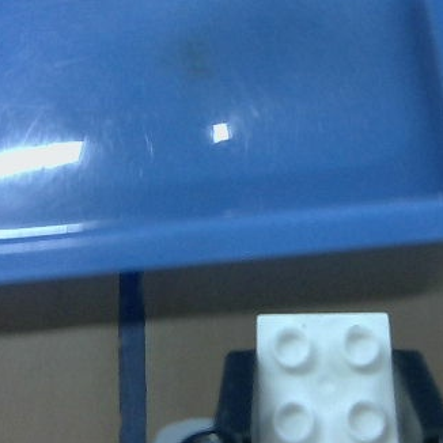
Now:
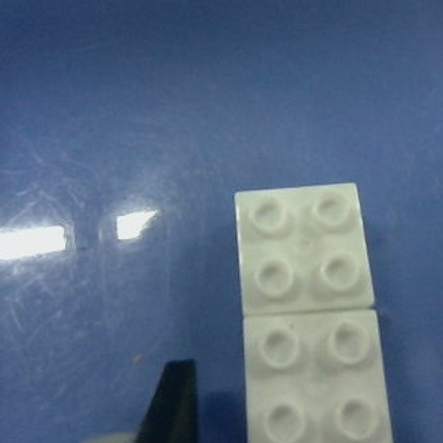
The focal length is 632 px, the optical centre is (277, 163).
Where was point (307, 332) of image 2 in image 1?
out of view
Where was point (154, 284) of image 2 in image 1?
out of view
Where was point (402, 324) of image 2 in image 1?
out of view
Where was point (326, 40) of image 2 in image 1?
out of view
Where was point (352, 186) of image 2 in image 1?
out of view
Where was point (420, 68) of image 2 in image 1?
out of view
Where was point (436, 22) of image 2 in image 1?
out of view
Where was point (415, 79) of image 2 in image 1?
out of view
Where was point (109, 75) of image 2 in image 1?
out of view
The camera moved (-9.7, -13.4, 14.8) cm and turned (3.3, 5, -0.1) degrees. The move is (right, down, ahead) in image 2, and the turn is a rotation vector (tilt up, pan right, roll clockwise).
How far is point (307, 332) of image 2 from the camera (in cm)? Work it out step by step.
Match in image 1: out of view, so can't triangulate
Depth by eye ≈ 14.9 cm
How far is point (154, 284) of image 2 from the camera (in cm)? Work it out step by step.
Match in image 1: out of view, so can't triangulate
Depth by eye ≈ 17.2 cm
